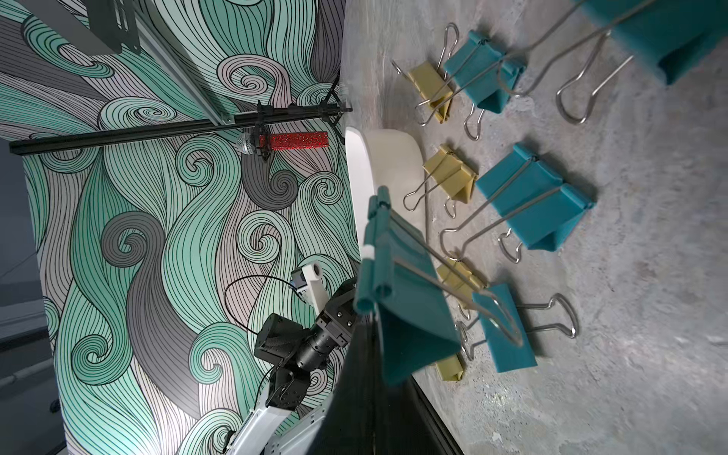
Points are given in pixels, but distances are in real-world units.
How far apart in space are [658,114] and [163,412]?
1.101 m

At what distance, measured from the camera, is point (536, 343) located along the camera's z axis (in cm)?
15.8

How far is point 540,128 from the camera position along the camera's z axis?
126 millimetres

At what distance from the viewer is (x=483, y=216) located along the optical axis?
0.179 meters

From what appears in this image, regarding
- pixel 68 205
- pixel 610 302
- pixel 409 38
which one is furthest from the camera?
pixel 68 205

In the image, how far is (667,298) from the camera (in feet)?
0.307

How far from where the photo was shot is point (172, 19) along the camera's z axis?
49.3 centimetres

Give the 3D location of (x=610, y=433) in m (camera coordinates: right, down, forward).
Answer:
(0.118, 0.096, 0.126)

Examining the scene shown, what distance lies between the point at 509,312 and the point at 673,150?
117 millimetres

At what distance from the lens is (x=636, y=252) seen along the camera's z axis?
0.326 feet

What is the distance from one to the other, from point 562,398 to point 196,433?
99.2 centimetres

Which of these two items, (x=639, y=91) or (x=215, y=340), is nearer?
(x=639, y=91)

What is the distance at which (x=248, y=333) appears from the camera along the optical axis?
82.7 centimetres

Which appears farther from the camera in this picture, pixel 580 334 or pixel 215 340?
pixel 215 340

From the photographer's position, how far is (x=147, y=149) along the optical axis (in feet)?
2.868

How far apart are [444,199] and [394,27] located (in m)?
0.168

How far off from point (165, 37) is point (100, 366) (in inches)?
33.02

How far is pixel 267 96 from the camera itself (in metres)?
0.774

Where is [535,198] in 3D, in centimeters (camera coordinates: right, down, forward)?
(8.4, -1.2, 13.0)

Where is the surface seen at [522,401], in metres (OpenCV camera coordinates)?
(0.108, 0.118, 0.183)

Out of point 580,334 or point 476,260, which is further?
point 476,260

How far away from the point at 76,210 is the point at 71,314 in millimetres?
299

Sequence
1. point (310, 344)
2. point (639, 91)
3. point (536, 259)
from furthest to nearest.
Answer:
point (310, 344)
point (536, 259)
point (639, 91)
